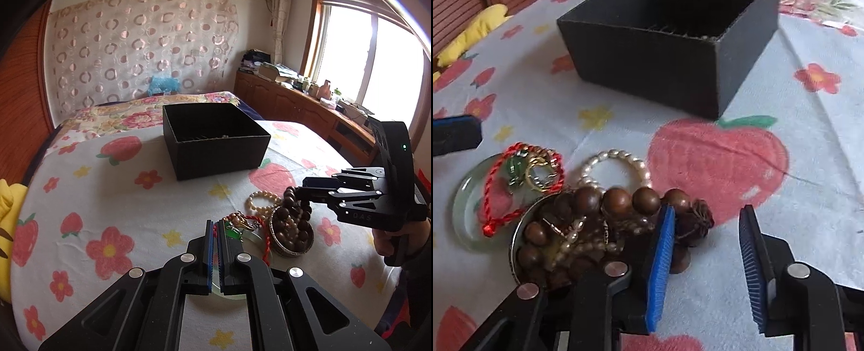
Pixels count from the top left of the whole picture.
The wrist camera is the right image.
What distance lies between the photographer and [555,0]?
38.7cm

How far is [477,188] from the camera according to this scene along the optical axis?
0.189 m

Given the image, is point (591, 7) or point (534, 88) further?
point (534, 88)

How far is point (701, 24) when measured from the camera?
241 mm

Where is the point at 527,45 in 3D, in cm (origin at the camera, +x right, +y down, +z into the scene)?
(-14.9, -14.4, 30.2)

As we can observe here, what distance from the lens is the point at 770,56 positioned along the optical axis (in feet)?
0.663

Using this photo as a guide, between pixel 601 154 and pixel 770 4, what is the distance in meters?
0.159

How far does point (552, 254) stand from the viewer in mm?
135

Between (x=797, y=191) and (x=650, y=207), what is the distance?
7.5cm

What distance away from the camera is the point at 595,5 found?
20.5 cm

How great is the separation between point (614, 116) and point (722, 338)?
151mm

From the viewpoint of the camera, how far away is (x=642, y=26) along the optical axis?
254 mm

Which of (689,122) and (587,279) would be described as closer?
(587,279)

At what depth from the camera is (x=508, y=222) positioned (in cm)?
15.5

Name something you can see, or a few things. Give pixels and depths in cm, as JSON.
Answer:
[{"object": "wooden beads", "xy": [614, 202], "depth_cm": 13.1}, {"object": "black box", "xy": [680, 44], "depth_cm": 14.1}]

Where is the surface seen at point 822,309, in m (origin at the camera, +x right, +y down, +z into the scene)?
(0.042, 0.036, 0.060)

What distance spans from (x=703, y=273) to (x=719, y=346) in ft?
0.115

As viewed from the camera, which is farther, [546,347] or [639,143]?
[639,143]
